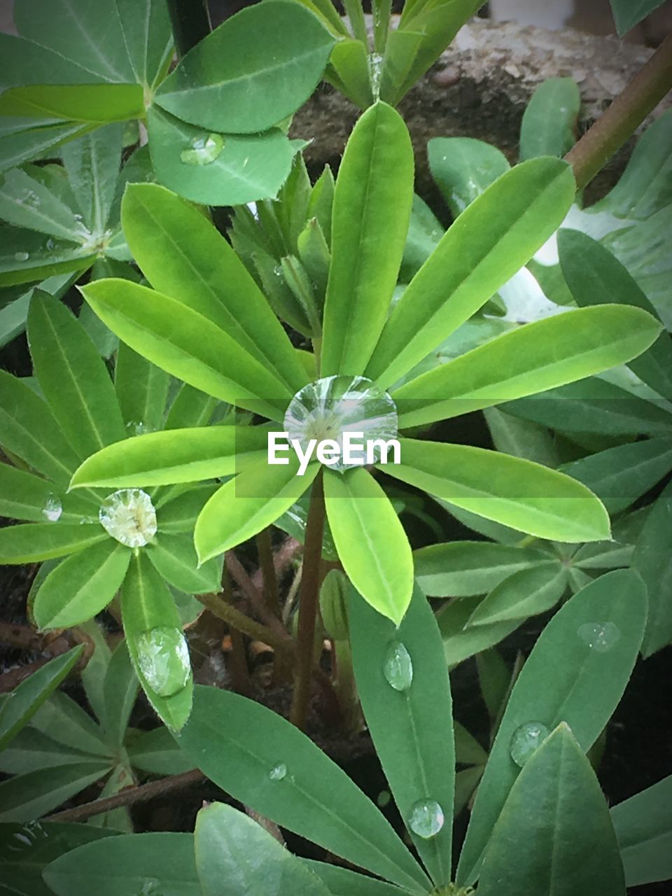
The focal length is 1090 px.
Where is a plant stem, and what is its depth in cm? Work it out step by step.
Pixel: (309, 605)
Edges: (298, 726), (320, 470)
Apparent span = sqrt((320 - 298)^2 + (726 - 470)^2) = 257 px
Actual span ≈ 4.4 cm
Distance from the camera = focal length * actual span / apparent span = 1090 * 4.4 / 257 = 18.7 cm
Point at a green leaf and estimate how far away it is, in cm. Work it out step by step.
Pixel: (563, 688)
Edges: (458, 879), (635, 575)
Apparent span = sqrt((635 - 458)^2 + (879 - 575)^2) = 352 px
Actual span ≈ 5.5 cm
Distance from the camera = focal length * actual span / apparent span = 1090 * 5.5 / 352 = 17.0 cm
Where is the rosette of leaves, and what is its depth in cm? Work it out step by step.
Pixel: (351, 345)
Edges: (135, 349), (655, 336)
Apparent span = sqrt((655 - 135)^2 + (349 - 336)^2) = 520 px
Actual span ≈ 7.4 cm
Distance from the camera = focal length * actual span / apparent span = 1090 * 7.4 / 520 = 15.5 cm
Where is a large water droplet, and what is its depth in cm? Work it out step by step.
Pixel: (341, 414)
Edges: (285, 413), (396, 415)
Apparent span = sqrt((396 - 285)^2 + (415 - 413)^2) = 111 px
Actual span ≈ 1.7 cm
Distance from the camera = focal length * actual span / apparent span = 1090 * 1.7 / 111 = 16.7 cm
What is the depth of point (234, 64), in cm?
15.8
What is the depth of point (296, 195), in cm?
17.1
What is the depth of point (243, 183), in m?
0.153
